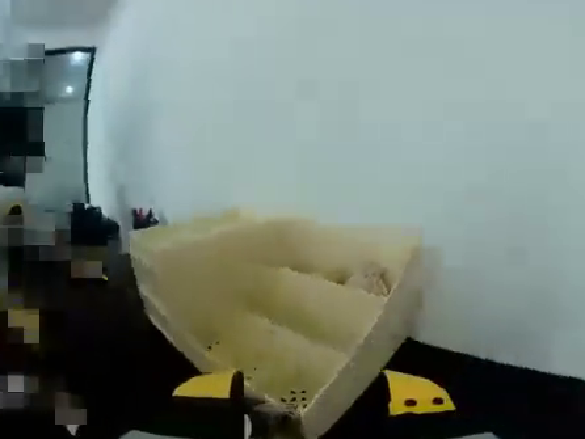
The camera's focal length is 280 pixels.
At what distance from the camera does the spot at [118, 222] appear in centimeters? about 129 centimeters
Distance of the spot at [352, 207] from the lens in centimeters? about 37 centimeters
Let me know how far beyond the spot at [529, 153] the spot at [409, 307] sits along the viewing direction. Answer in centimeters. about 10 centimeters
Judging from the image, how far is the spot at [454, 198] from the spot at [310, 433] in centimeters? about 28 centimeters
